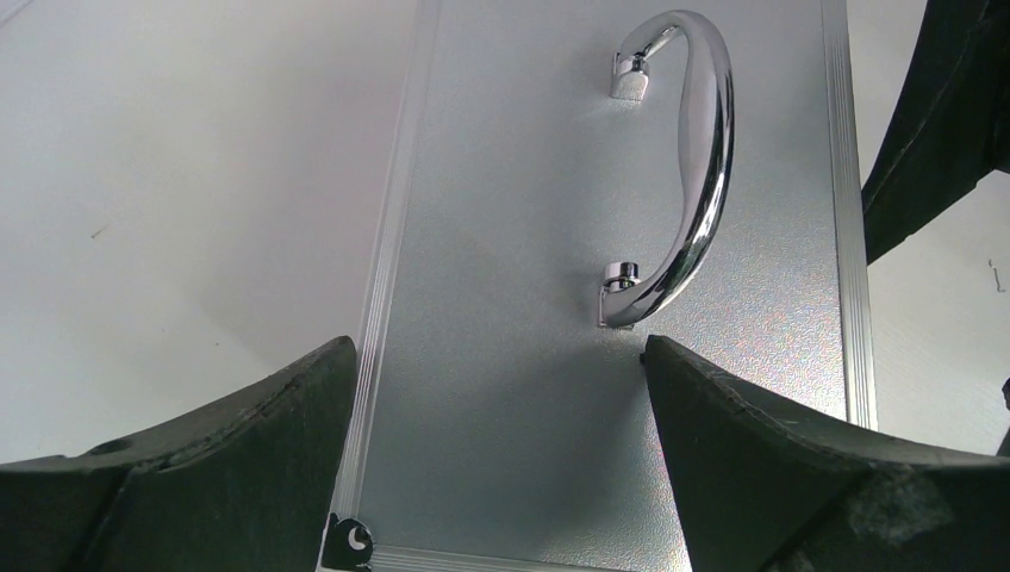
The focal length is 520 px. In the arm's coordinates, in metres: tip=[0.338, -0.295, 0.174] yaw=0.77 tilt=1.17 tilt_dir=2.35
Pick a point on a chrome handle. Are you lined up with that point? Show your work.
Chrome handle: pixel (697, 180)
Spot straight below the gripper: (501, 350)
Offset right in the image ≈ 0.042 m
Offset up in the image ≈ 0.026 m
Image right, in the arm's axes = (cos(yaw), sin(yaw)) = (cos(0.77), sin(0.77)) = (0.718, 0.696)
Image up, in the arm's axes = (-sin(yaw), cos(yaw)) = (-0.696, 0.718)
Move = offset right × image right + offset up × image up = 0.042 × (0.718, 0.696) + 0.026 × (-0.696, 0.718) = (0.012, 0.048) m
Goal = tip + move = (0.338, -0.295) + (0.012, 0.048) = (0.350, -0.247) m
Distance to move = √(0.012² + 0.048²) = 0.049 m
Lined up (within 0.02 m)? 0.049 ≥ 0.02, so no
